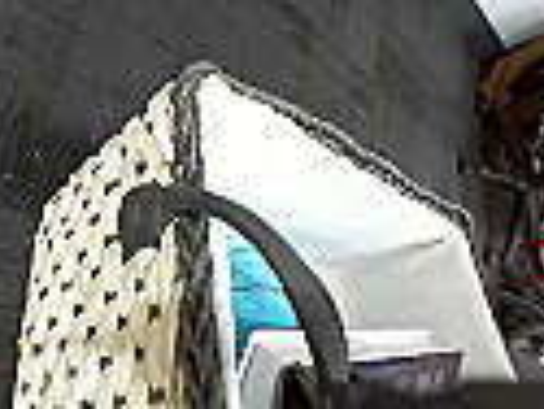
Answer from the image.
**Question:** What's nearer the camera in this picture, the point at <498, 237> or the point at <350, 102>?
**Answer:** the point at <350, 102>

**Question:** Is the point at <119, 67> farther from the camera than the point at <454, 137>, or is it the other way around?
**Answer:** the point at <454, 137>

**Question:** Looking at this photo, would you say the point at <511, 63> is nearer to the camera than the point at <36, 76>? (yes/no)
**Answer:** no

**Question:** Estimate the distance between the camera and the point at <241, 19>. Measure in mm.
**Answer:** roughly 810 mm

**Question:** Calculate the distance from the point at <511, 63> to the point at <36, 76>. Measure in mm.
**Answer:** roughly 1801 mm

**Question:** If you stretched a string from the point at <350, 102> straight to the point at <498, 237>, how long would it be? Measure in mm.
**Answer:** roughly 1201 mm

